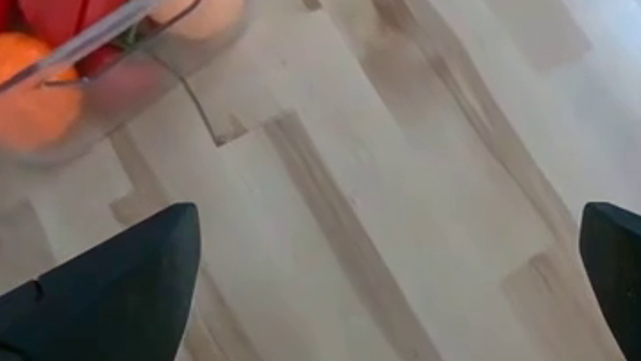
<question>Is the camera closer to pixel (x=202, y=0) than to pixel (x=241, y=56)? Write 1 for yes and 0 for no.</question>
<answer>1</answer>
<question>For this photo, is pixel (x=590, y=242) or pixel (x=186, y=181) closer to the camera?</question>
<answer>pixel (x=590, y=242)</answer>
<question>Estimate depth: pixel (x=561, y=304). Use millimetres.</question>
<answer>294</answer>
